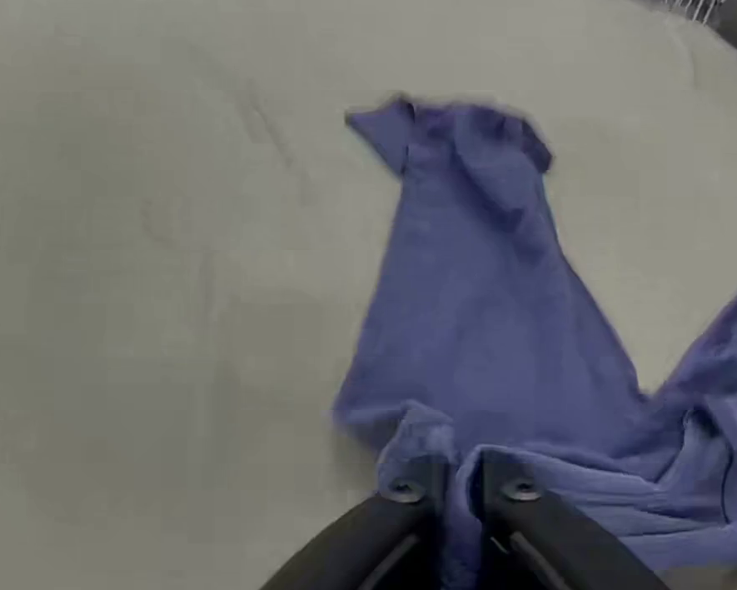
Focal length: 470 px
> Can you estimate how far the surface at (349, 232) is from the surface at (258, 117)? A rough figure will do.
around 14 centimeters
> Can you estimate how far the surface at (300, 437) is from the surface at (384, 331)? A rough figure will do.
around 7 centimeters
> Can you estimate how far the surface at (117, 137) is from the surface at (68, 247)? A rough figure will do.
around 11 centimeters
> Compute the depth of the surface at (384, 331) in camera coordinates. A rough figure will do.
around 25 centimeters
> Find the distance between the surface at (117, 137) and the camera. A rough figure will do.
around 32 centimeters
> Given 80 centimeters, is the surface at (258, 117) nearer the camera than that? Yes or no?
yes
